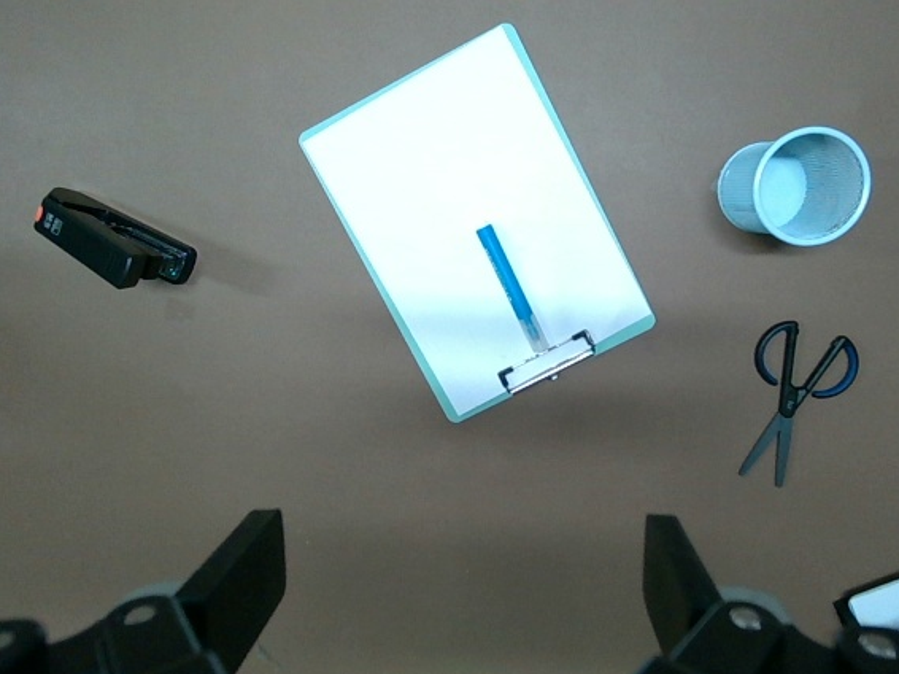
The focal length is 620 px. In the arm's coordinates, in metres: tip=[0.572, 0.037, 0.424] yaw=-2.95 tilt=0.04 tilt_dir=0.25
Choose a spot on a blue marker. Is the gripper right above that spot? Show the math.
Blue marker: at (486, 236)
Where the gripper would land: (510, 316)
Gap right in the image ≈ -0.021 m
Gap up in the image ≈ 0.076 m
Image right, in the arm's axes = (cos(yaw), sin(yaw)) = (cos(-2.95), sin(-2.95)) = (-0.982, -0.190)
Image up, in the arm's axes = (-sin(yaw), cos(yaw)) = (0.190, -0.982)
Move = gap right * image right + gap up * image up = -0.021 * (-0.982, -0.190) + 0.076 * (0.190, -0.982) = (0.035, -0.071) m
Goal = tip + move = (0.572, 0.037) + (0.035, -0.071) = (0.607, -0.034) m
Distance to move = sqrt(0.035^2 + (-0.071)^2) = 0.079 m
Lined up (within 0.02 m)? 0.079 >= 0.02, so no
